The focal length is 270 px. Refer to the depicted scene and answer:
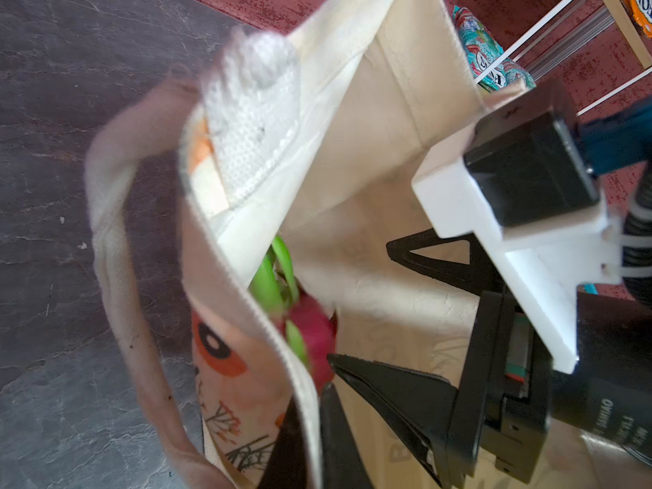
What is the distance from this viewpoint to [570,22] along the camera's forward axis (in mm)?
651

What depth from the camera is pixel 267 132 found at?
0.077 m

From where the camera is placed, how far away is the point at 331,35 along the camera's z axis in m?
0.091

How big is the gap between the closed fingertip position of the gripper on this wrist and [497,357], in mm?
77

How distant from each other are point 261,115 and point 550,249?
0.115 meters

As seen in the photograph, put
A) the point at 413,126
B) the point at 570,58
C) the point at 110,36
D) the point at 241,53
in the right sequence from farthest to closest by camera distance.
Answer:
1. the point at 570,58
2. the point at 110,36
3. the point at 413,126
4. the point at 241,53

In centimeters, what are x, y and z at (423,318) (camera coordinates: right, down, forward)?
(9.7, 7.0, 28.2)

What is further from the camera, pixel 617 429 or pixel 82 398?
pixel 82 398

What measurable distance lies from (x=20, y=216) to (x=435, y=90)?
338 mm

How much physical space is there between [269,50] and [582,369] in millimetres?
151

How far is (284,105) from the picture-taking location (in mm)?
79

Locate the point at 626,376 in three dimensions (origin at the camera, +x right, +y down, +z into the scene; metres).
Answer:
(0.111, 0.046, 0.107)

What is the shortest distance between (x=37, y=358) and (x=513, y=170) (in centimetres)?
32.6

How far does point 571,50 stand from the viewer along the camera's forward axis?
0.686 meters

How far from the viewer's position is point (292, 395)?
72mm

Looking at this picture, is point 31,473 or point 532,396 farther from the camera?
point 31,473

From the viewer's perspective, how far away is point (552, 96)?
0.273ft

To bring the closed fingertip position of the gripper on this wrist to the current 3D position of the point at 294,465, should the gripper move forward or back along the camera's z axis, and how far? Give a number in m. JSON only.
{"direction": "back", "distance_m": 0.033}

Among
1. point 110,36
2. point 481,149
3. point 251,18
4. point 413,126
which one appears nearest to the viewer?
point 481,149

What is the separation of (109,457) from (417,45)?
33.9cm

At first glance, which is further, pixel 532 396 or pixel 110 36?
pixel 110 36

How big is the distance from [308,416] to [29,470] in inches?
10.46

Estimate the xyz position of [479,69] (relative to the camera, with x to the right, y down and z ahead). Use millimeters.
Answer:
(257, -275, 472)

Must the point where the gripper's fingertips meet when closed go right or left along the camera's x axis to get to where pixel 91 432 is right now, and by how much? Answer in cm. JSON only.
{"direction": "left", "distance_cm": 18.1}

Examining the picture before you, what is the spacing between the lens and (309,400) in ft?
0.225

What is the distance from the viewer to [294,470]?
61 mm

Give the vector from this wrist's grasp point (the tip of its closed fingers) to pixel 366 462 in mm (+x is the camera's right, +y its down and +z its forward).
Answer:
(43, 144, 170)
